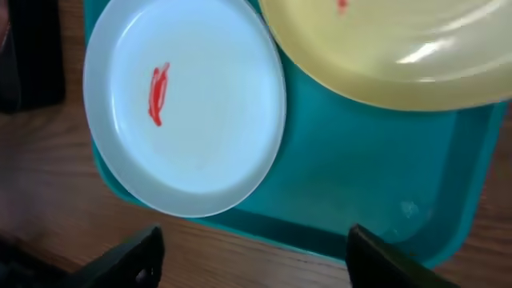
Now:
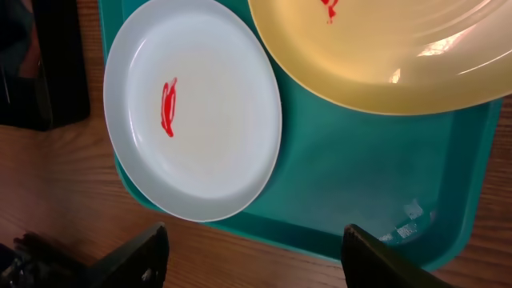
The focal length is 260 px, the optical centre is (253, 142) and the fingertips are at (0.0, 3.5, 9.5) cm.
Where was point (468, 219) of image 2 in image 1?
[466, 219]
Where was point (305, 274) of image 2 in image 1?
[295, 272]
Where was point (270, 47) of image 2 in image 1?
[277, 32]
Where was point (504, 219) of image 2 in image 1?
[497, 219]
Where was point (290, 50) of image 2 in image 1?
[298, 37]
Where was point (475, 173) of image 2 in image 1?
[476, 173]
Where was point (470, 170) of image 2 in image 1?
[471, 170]
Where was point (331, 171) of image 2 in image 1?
[330, 167]
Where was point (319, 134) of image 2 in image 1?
[320, 127]
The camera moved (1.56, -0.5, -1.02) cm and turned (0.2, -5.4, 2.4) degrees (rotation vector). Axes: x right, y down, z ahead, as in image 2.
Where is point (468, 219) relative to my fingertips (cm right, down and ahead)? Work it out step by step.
Same point in image 1: (466, 219)
Lens distortion: small
Without the rotation = (466, 219) rotated by (-0.2, 5.4, -2.4) degrees = (514, 217)
Parallax in x = 514 - 468 = 46 px
Pixels from centre = 514 - 253 = 261 px
Depth = (focal length * move right - pixels from centre * move ahead) / parallax = (260 * 1.56 - 261 * (-1.02)) / 46 = (405.6 - (-266.22)) / 46 = 671.82 / 46 = 14.6 cm
Right of the camera = (x - centre x) * depth / focal length = (468 - 253) * 14.6 / 260 = 12.1 cm
Down from the camera = (y - centre y) * depth / focal length = (219 - 142) * 14.6 / 260 = 4.3 cm
Offset = (right, down, depth) - fingertips = (12.1, 4.3, 14.6) - (0.0, 3.5, 9.5) = (12.1, 0.8, 5.1) cm
Between the fingers? no
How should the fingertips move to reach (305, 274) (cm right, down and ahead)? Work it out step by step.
Same point in image 1: (295, 272)
Lens distortion: small
Without the rotation = (295, 272) rotated by (-0.2, 5.4, -2.4) degrees = (326, 273)
Parallax in x = 326 - 305 = 21 px
Pixels from centre = 326 - 253 = 73 px
Depth = (focal length * move right - pixels from centre * move ahead) / parallax = (260 * 1.56 - 73 * (-1.02)) / 21 = (405.6 - (-74.46)) / 21 = 480.06 / 21 = 22.9 cm
Right of the camera = (x - centre x) * depth / focal length = (305 - 253) * 22.9 / 260 = 4.6 cm
Down from the camera = (y - centre y) * depth / focal length = (274 - 142) * 22.9 / 260 = 11.6 cm
Offset = (right, down, depth) - fingertips = (4.6, 11.6, 22.9) - (0.0, 3.5, 9.5) = (4.6, 8.1, 13.4) cm
Between the fingers? no
